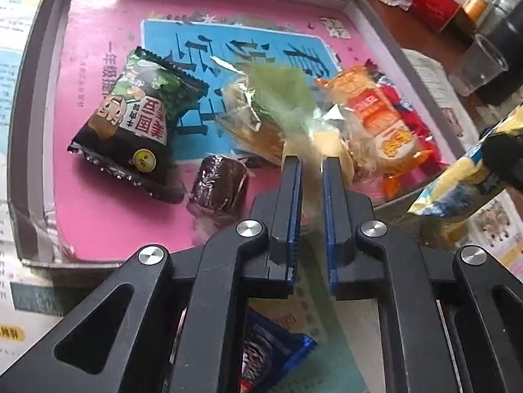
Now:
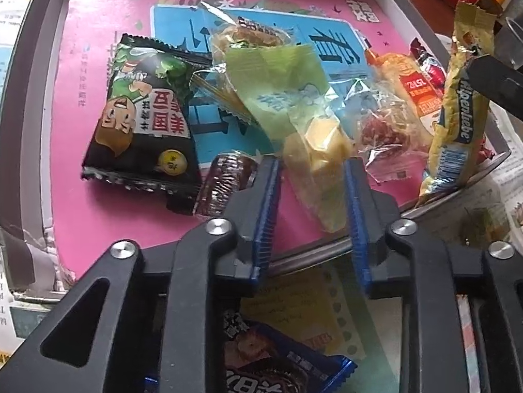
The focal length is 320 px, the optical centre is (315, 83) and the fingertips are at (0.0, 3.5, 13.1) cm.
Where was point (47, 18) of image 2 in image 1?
[49, 28]
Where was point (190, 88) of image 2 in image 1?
[180, 104]
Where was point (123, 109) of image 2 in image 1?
[117, 105]
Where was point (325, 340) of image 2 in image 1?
[290, 321]
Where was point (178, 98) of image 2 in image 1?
[167, 110]
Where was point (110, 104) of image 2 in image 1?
[108, 99]
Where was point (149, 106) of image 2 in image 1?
[138, 109]
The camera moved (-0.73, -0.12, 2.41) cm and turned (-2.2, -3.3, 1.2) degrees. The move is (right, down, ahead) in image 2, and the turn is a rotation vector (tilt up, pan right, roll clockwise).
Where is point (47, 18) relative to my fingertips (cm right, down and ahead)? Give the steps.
Match in image 1: (49, 28)
Lens distortion: too large to triangulate
Depth by eye ~ 12.9 cm
Right of the camera ~ -14.9 cm
Down from the camera ~ -3.6 cm
Offset = (right, down, depth) - fingertips = (-14.9, -3.6, 12.9) - (0.0, 3.5, 13.1) = (-14.9, -7.1, -0.2) cm
Would the fingertips close on that exact spot? no
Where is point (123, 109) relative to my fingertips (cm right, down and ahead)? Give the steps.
Match in image 1: (117, 105)
Lens distortion: too large to triangulate
Depth by eye ~ 11.3 cm
Right of the camera ~ -7.8 cm
Down from the camera ~ 1.0 cm
Offset = (right, down, depth) - fingertips = (-7.8, 1.0, 11.3) - (0.0, 3.5, 13.1) = (-7.8, -2.5, -1.8) cm
Would the fingertips close on that exact spot? no
